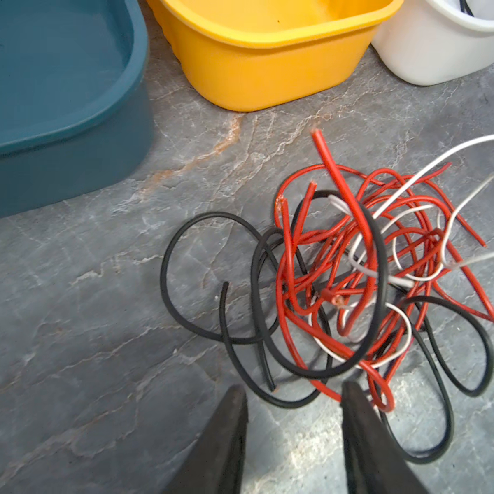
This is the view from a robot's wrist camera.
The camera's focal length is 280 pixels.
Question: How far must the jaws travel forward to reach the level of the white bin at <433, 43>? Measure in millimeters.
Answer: about 185 millimeters

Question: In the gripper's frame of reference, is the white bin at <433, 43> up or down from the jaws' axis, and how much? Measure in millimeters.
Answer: up 119 millimeters

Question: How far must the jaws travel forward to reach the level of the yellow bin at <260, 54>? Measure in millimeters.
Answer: about 118 millimeters

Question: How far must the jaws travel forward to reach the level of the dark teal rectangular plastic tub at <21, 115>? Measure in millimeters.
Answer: about 121 millimeters

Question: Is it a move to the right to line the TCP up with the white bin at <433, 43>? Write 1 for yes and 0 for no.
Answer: 1

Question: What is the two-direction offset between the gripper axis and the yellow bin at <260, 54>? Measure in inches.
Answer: left 0.5 inches, up 4.2 inches

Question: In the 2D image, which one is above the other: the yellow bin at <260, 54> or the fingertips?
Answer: the yellow bin at <260, 54>

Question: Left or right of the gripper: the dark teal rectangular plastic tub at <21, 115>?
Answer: left

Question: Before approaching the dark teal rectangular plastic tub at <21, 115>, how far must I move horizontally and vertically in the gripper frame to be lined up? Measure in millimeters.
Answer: left 158 millimeters, up 77 millimeters

